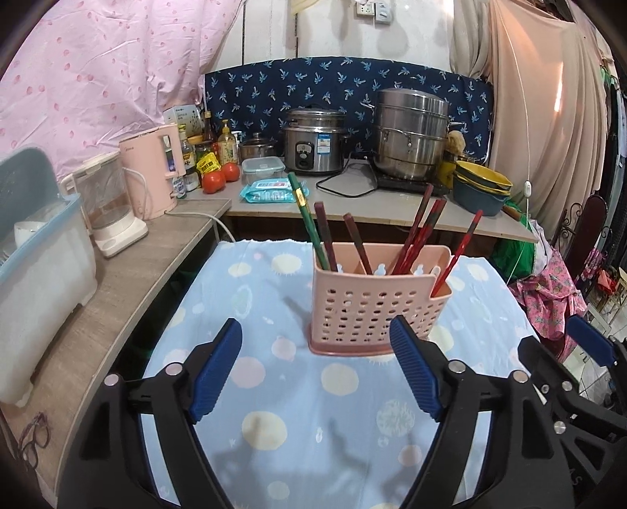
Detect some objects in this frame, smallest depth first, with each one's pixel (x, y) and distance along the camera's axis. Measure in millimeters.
- red chopstick: [323, 226], 198 mm
- red chopstick: [354, 232], 215 mm
- green chopstick: [301, 200], 261 mm
- pink plastic basket: [353, 310], 269 mm
- red chopstick: [436, 210], 274 mm
- stainless steel steamer pot: [411, 127], 663 mm
- blue wet wipes pack: [276, 190], 674 mm
- red tomato: [212, 182], 741 mm
- yellow plastic basin: [486, 177], 749 mm
- clear plastic container: [254, 169], 758 mm
- silver rice cooker: [314, 138], 792 mm
- red tomato: [231, 170], 826 mm

